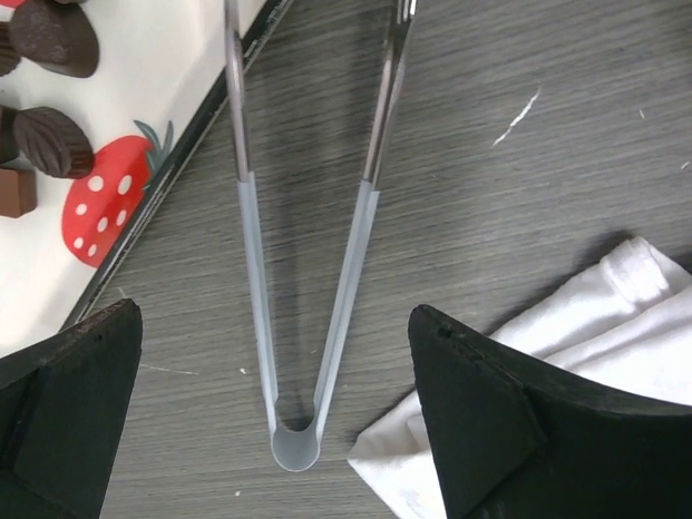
Q: Would translating the chocolate at (52, 139) in the image's +x direction increase its horizontal distance from the gripper?
A: no
Q: Would the gripper be described as being to the right of the white tray at (144, 64)?
A: yes
